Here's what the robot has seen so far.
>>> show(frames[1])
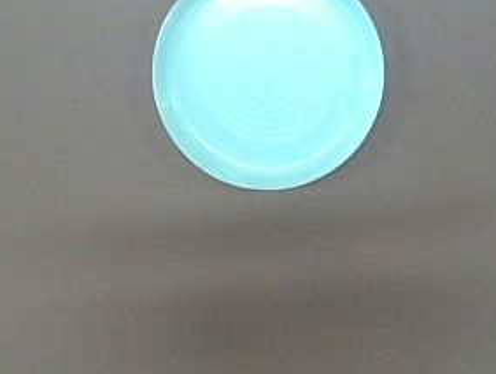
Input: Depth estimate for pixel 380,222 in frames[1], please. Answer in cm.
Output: 57.1
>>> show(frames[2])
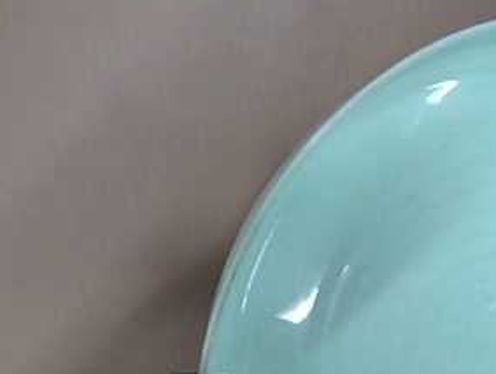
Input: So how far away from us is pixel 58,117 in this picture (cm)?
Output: 23.8
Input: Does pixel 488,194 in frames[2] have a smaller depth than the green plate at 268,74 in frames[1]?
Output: yes
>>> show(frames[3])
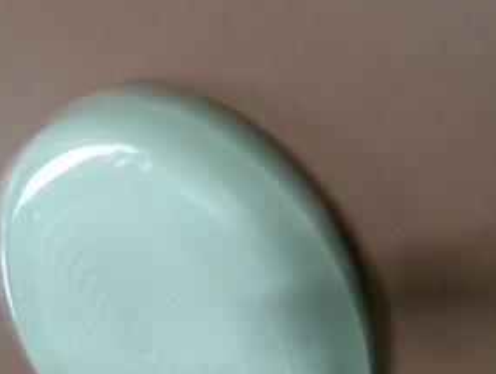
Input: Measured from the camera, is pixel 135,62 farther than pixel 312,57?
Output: yes
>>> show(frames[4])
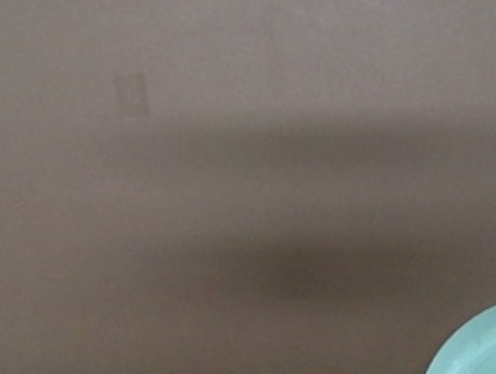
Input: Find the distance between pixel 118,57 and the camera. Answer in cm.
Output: 44.4
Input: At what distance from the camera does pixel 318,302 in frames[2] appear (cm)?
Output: 17.5
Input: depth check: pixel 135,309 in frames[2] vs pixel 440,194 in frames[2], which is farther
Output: pixel 135,309 in frames[2]
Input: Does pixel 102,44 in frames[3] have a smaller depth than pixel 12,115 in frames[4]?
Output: yes
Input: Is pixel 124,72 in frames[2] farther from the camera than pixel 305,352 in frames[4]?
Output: no
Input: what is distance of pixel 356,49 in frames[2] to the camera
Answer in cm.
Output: 23.6
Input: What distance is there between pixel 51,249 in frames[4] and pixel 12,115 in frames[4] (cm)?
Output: 9.8
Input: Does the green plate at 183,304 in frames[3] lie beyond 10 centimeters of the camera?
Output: yes
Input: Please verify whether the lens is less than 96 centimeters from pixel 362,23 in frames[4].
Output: yes
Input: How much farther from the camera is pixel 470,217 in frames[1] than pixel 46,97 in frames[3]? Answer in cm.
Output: 28.3
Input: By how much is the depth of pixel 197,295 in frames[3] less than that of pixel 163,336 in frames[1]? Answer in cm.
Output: 35.7
